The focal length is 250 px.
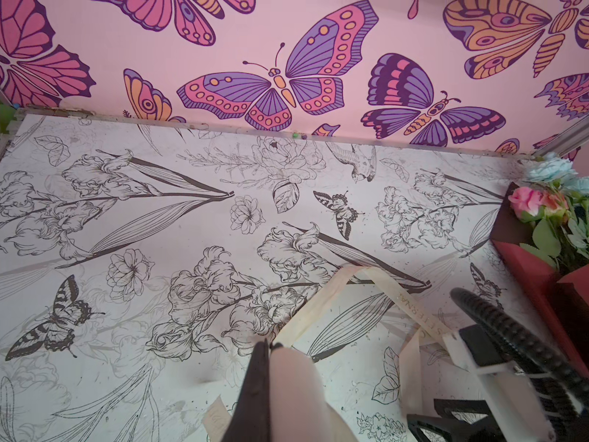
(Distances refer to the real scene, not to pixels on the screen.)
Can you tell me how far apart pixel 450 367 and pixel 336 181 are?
307mm

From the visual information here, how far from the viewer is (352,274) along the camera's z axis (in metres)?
0.39

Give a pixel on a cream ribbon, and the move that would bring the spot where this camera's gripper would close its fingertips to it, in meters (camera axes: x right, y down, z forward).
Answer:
(314, 302), offset (0.036, 0.057, 0.258)

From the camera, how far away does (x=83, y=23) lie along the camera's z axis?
12.16 inches

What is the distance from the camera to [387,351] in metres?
0.35

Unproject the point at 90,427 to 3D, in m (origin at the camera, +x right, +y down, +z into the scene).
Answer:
(-0.203, 0.192, 0.229)

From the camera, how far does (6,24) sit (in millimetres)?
290

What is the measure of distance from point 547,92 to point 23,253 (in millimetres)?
939

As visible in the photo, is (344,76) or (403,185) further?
(403,185)

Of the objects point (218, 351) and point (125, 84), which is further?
point (125, 84)

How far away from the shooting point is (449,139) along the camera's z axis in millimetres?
628

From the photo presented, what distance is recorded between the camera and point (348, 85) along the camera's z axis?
1.520 feet

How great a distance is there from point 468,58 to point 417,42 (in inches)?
4.39

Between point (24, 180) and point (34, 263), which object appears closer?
point (34, 263)

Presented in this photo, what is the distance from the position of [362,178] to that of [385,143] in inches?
6.21

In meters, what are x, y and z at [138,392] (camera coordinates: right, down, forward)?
(-0.168, 0.171, 0.252)

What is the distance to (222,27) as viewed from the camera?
349mm

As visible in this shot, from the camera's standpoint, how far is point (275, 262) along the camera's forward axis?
0.36m
